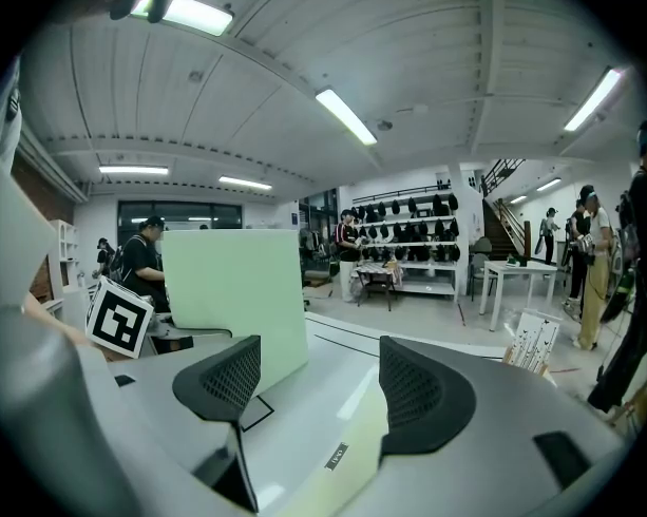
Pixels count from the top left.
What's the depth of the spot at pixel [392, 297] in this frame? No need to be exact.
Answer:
Depth: 9 feet.
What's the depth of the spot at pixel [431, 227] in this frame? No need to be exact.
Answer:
Depth: 8 feet.
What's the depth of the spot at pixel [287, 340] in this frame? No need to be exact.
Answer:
Depth: 1 foot.
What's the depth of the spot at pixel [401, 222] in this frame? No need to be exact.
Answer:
Depth: 9 feet.
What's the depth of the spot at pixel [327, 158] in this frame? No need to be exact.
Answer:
Depth: 10 feet.
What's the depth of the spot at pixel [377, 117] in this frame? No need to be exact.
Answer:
Depth: 6 feet.
